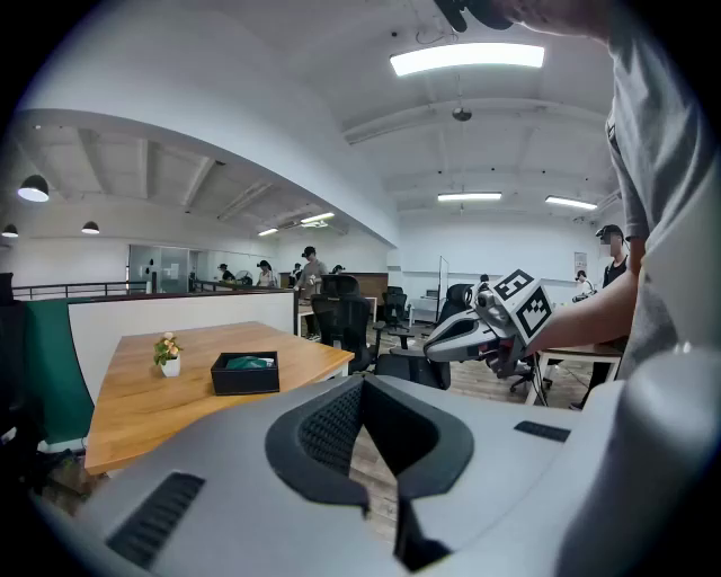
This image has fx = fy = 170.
**Question:** What's the spatial distance between the surface at x=264, y=207 and the surface at x=206, y=250? Answer in metres.
**Answer:** ~2.50 m

**Question:** depth of the surface at x=353, y=266
Answer in metres.
**Answer:** ~5.22 m

**Question:** By how much does the camera's distance to the surface at x=264, y=207 exceed its distance to the surface at x=260, y=318? Answer in metres.
**Answer:** ~3.36 m

**Question:** Report the point-to-point distance between the surface at x=327, y=183 and the surface at x=353, y=266. Answer in metres.
**Answer:** ~3.25 m

**Question:** Roughly how far is the surface at x=260, y=318 from the surface at x=255, y=204 in the actual scene? Answer in metres.
**Answer:** ~4.93 m

**Question:** what depth is the surface at x=240, y=207 at
Answer in metres.
**Answer:** ~4.33 m

**Question:** How far away does the surface at x=327, y=183 sit from the point where this was shot? Answer in metres.
**Answer:** ~2.06 m

